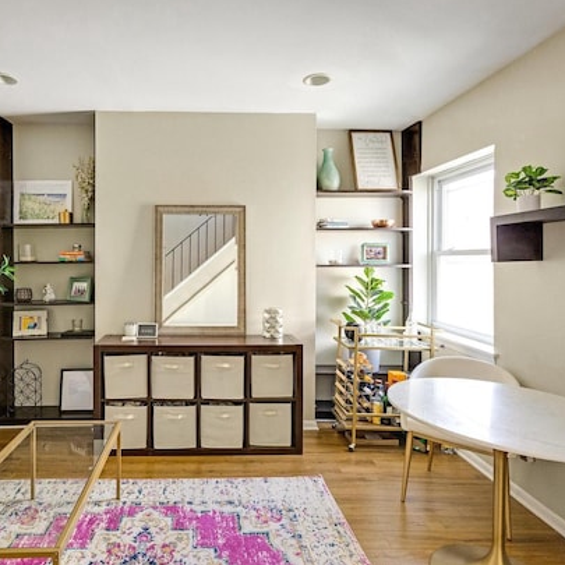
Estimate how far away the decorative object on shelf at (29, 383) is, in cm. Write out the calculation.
Edges: (27, 360), (27, 407)
Actual size ≈ 39.5 cm
Size in the image = 407 − 360 = 47 px
Focal length ≈ 480 px
Depth = focal length × actual size / size in the image = 480 × 39.5 / 47 = 403.4 cm
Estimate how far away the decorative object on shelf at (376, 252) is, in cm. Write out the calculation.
Edges: (360, 253), (388, 253)
Actual size ≈ 23.4 cm
Size in the image = 388 − 360 = 28 px
Depth = focal length × actual size / size in the image = 480 × 23.4 / 28 = 401.1 cm
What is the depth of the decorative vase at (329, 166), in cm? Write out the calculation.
Edges: (327, 147), (330, 191)
Actual size ≈ 35.8 cm
Size in the image = √((330 − 327)² + (191 − 147)²) = 44 px
Depth = focal length × actual size / size in the image = 480 × 35.8 / 44 = 390.5 cm
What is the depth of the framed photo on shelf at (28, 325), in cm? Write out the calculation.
Edges: (13, 323), (47, 323)
Actual size ≈ 27.8 cm
Size in the image = 47 − 13 = 34 px
Depth = focal length × actual size / size in the image = 480 × 27.8 / 34 = 392.5 cm
